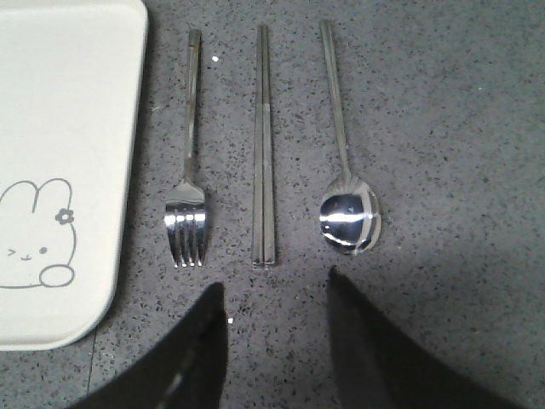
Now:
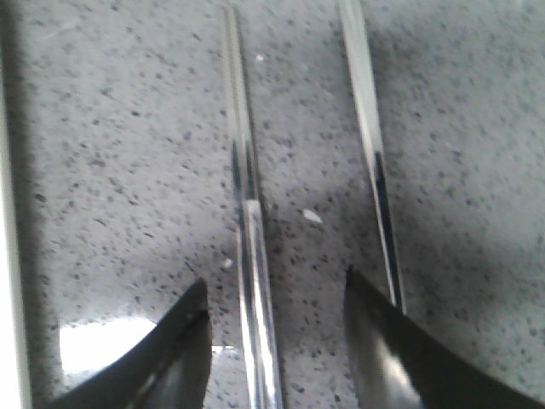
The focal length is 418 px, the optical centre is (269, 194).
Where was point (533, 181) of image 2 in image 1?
[426, 105]
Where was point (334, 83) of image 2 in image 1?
[315, 58]
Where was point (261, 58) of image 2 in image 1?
[278, 46]
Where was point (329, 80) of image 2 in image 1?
[313, 56]
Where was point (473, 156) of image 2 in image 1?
[391, 92]
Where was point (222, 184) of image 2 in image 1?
[251, 99]
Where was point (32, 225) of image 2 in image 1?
[147, 113]
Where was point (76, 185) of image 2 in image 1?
[173, 96]
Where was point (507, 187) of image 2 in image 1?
[411, 107]
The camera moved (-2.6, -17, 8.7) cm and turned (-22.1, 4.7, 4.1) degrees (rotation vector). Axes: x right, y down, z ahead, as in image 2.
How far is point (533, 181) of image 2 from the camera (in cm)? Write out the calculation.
Match in image 1: (426, 105)
Lens distortion: small
With the camera's turn undone = (426, 105) rotated by (22.1, -4.7, -4.1) degrees = (398, -96)
Disparity in y = -96 - 181 = -277 px
Pixels from centre = -96 - 194 = -290 px
Depth = (focal length × move down - pixels from centre × move ahead) / disparity = (418 × (-17) - (-290) × 8.7) / (-277) = (-7106 - (-2523)) / (-277) = -4583 / (-277) = 16.5 cm
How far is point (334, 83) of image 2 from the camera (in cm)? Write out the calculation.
Match in image 1: (315, 58)
Lens distortion: small
With the camera's turn undone = (315, 58) rotated by (22.1, -4.7, -4.1) degrees = (268, -159)
Disparity in y = -159 - 83 = -242 px
Pixels from centre = -159 - 194 = -353 px
Depth = (focal length × move down - pixels from centre × move ahead) / disparity = (418 × (-17) - (-353) × 8.7) / (-242) = (-7106 - (-3071.1)) / (-242) = -4034.9 / (-242) = 16.7 cm
